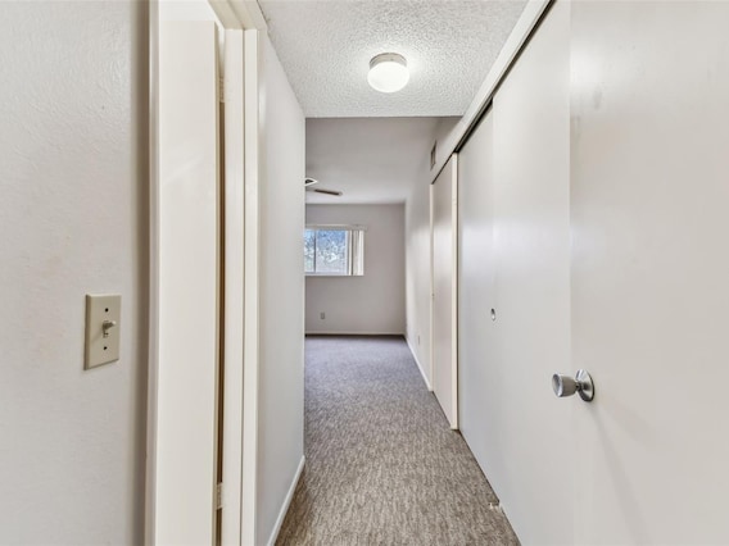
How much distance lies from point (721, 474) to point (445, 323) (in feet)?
7.67

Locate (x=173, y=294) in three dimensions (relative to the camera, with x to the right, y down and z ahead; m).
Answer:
(-0.66, 0.07, 1.23)

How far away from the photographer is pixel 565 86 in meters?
1.08

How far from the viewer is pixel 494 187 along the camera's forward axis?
67.6 inches

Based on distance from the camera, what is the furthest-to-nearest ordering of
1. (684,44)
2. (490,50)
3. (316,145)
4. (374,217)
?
(374,217)
(316,145)
(490,50)
(684,44)

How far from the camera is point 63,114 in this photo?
51 cm

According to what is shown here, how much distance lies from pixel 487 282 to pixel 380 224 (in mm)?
4619

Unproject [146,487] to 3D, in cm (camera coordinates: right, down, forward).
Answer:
(-41, 41, 67)

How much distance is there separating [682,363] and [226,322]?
123 cm

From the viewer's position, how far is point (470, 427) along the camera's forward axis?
2215 millimetres

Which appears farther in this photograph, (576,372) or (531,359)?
(531,359)

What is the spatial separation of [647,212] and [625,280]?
13cm

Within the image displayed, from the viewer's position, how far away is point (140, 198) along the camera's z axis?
2.16 feet

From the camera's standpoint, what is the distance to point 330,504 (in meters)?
1.73

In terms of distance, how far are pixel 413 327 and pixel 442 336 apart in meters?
1.98

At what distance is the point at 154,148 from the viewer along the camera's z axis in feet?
2.23

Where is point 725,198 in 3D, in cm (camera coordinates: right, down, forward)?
(47, -10, 46)

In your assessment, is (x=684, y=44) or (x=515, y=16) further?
(x=515, y=16)

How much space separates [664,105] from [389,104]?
66.2 inches

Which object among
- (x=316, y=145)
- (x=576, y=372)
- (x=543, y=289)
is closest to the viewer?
(x=576, y=372)

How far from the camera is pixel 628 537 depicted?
2.05ft

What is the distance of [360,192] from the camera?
5416 millimetres

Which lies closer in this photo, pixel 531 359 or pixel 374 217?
pixel 531 359
